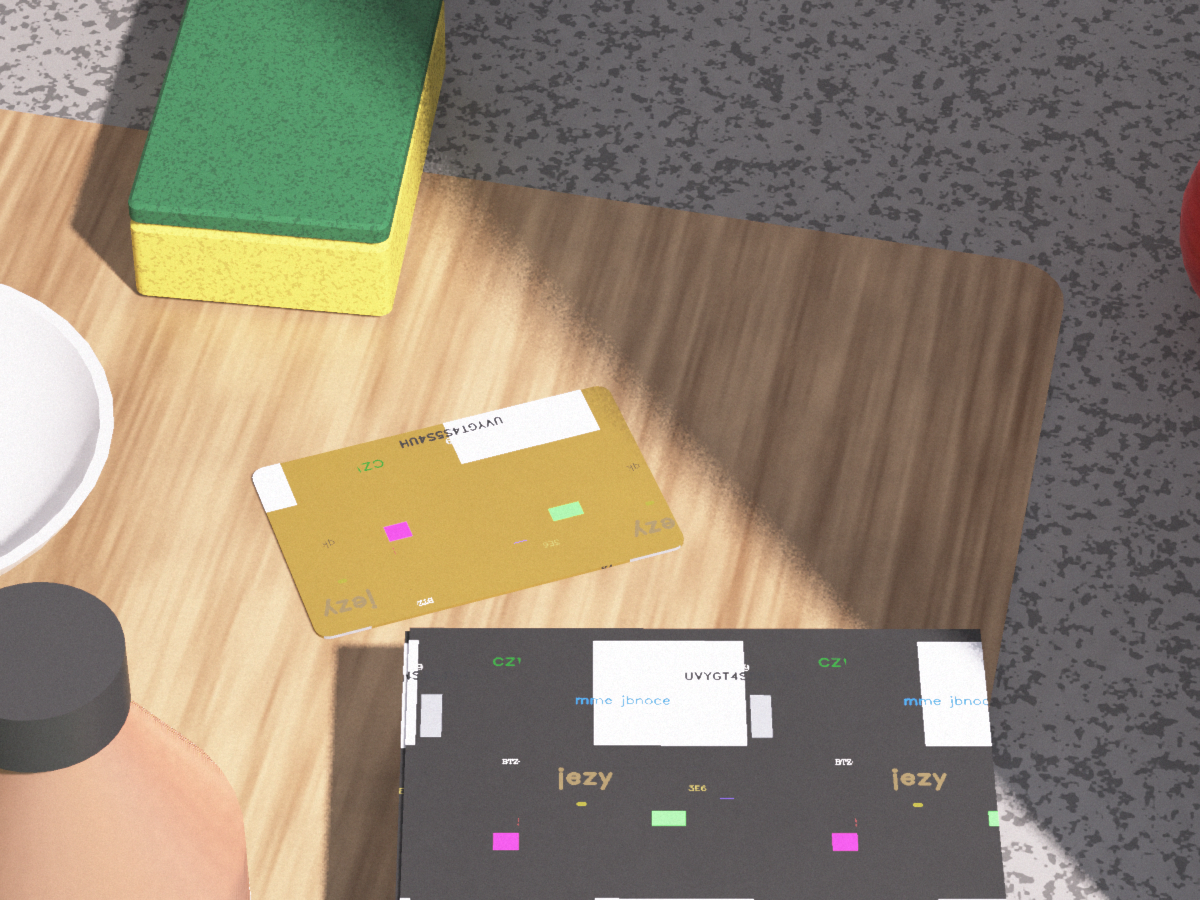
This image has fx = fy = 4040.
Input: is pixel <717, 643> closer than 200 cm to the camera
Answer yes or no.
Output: yes
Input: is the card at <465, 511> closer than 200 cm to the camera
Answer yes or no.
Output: yes
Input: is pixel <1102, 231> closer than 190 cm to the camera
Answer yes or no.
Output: yes
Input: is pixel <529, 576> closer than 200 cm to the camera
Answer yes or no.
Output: yes
